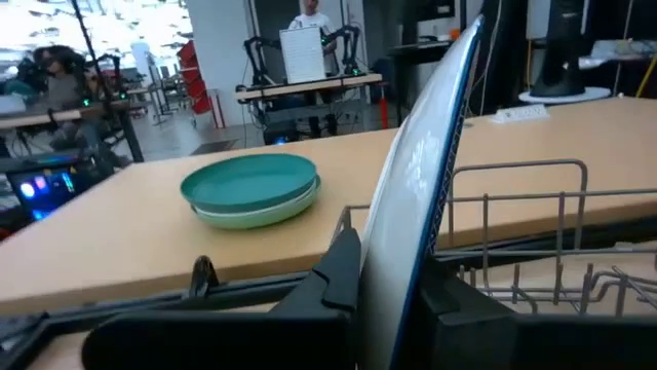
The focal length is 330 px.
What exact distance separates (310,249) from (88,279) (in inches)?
12.94

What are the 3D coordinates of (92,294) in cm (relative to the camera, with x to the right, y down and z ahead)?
(-33.6, 15.0, 46.3)

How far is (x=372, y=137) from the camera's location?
1.098m

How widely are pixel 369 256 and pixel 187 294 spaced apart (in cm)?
37.3

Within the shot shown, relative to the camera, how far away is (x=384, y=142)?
100.7 centimetres

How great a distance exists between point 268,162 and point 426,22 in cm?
276.4

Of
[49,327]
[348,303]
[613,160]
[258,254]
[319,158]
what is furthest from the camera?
[319,158]

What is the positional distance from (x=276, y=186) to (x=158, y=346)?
0.620 m

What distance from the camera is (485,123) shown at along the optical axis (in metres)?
1.083

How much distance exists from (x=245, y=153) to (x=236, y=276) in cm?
67.3

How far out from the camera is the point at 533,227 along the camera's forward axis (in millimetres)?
485

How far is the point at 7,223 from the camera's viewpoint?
6.548ft

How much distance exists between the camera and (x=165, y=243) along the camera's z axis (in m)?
0.562

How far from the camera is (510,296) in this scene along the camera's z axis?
1.132 feet

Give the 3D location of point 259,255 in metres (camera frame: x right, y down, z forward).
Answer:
(-0.106, 0.100, 0.490)

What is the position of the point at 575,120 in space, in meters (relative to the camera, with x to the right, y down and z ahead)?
(0.730, -0.200, 0.983)

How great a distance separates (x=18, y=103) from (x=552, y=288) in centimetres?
361.2

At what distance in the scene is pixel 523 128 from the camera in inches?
38.12

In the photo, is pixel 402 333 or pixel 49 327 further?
pixel 49 327

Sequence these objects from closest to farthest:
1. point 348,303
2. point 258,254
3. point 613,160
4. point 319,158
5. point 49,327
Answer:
point 348,303 < point 49,327 < point 258,254 < point 613,160 < point 319,158

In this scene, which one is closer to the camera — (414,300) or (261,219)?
(414,300)

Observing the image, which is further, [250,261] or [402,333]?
[250,261]

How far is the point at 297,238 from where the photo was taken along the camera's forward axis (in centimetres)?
52.2
